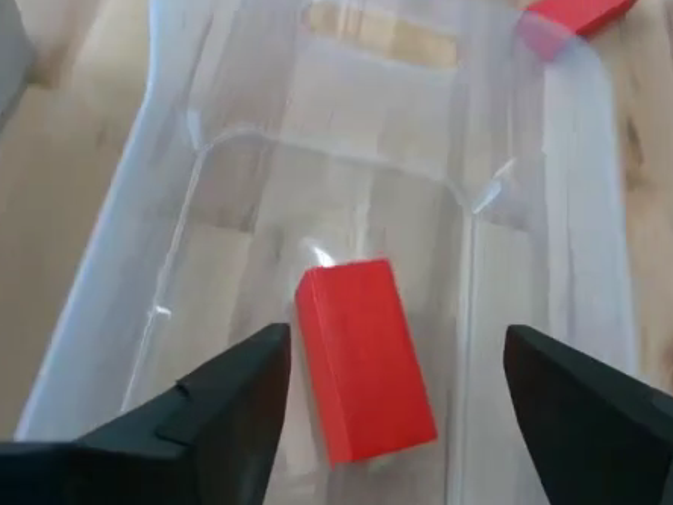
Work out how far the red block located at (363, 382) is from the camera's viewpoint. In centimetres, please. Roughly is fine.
15

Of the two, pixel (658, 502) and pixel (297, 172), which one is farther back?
pixel (297, 172)

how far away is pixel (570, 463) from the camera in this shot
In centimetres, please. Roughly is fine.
8

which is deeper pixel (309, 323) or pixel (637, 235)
pixel (637, 235)

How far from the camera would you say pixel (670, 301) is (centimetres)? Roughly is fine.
23

